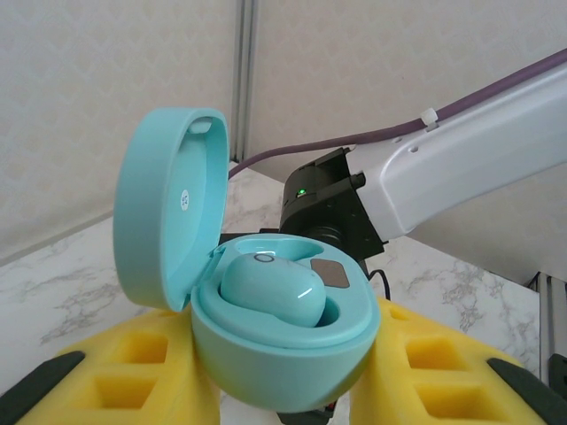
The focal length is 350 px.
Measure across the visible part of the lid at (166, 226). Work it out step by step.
Physical span ~ 3.6 cm
Edges: (155, 306), (183, 108)
Span in the image = sqrt((183 - 155)**2 + (306 - 108)**2) = 200 px
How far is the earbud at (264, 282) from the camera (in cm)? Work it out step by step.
Physical span ~ 2.0 cm
Edges: (226, 270), (324, 303)
Span in the image = sqrt((324 - 226)**2 + (303 - 270)**2) = 103 px
Distance = focal length * physical span / span in the image = 350 * 2.0 / 103 = 6.8 cm
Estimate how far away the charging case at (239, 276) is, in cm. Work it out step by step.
Physical span ~ 5.6 cm
Edges: (127, 152), (343, 392)
Span in the image = sqrt((343 - 127)**2 + (392 - 152)**2) = 323 px
Distance = focal length * physical span / span in the image = 350 * 5.6 / 323 = 6.1 cm
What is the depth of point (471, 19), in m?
0.56
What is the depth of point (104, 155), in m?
0.62
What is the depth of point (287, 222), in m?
0.23
